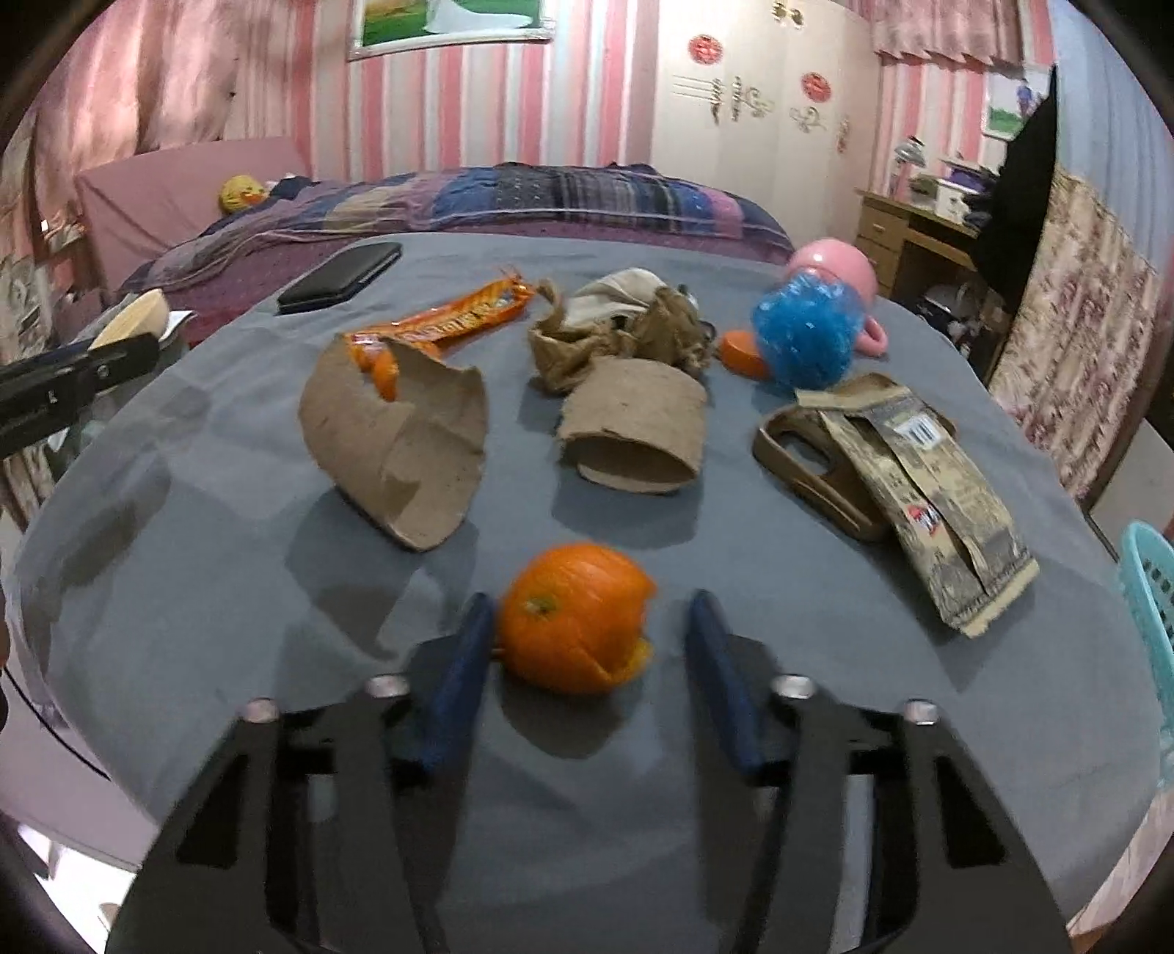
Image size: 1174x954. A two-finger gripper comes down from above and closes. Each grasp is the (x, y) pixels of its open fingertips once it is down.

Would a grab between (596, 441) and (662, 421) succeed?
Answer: No

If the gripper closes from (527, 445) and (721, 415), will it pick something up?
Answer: Yes

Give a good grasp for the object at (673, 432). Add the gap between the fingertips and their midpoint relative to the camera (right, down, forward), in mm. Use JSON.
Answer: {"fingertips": [[539, 423], [713, 412]], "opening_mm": 77, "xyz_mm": [18, -27, 189]}

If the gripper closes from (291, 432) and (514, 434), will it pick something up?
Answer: Yes

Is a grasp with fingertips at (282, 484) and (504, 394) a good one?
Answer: Yes

